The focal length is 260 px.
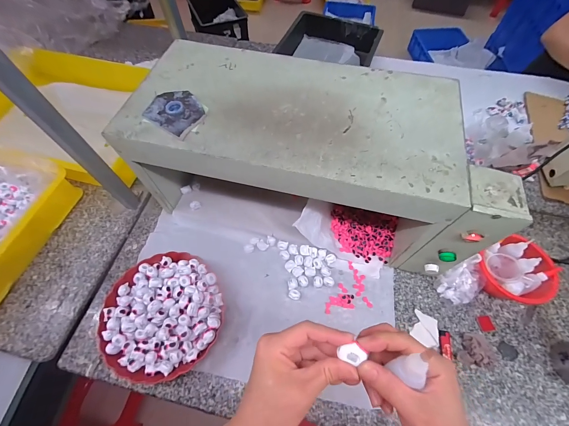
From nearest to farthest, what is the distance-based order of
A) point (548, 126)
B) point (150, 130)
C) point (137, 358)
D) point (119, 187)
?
point (150, 130)
point (137, 358)
point (119, 187)
point (548, 126)

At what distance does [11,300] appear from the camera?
585 millimetres

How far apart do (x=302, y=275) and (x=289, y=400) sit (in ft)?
1.268

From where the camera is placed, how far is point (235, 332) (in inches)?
22.03

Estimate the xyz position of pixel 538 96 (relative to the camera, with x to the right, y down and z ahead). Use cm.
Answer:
(88.4, -40.5, 91.4)

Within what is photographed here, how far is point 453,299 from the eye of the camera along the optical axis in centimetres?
57.7

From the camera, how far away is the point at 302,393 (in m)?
0.214

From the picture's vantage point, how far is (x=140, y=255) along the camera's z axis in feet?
2.083

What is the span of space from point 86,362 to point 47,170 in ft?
1.483

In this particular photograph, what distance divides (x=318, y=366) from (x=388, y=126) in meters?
0.386

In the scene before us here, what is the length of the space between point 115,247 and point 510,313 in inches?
36.39

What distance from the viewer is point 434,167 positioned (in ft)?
1.319

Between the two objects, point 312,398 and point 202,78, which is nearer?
point 312,398

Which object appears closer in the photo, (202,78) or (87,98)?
(202,78)

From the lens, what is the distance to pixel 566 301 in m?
0.586

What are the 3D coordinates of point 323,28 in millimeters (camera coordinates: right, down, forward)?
(152, -723, 1024)

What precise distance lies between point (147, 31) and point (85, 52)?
254 millimetres

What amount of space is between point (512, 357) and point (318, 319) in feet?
1.303

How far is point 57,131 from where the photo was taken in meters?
0.456

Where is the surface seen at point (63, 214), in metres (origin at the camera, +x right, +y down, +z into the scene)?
(-0.571, 0.003, 0.678)

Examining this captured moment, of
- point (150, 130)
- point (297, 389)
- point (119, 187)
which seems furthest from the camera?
point (119, 187)

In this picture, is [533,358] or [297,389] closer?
[297,389]

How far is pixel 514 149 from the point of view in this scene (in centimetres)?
77.3
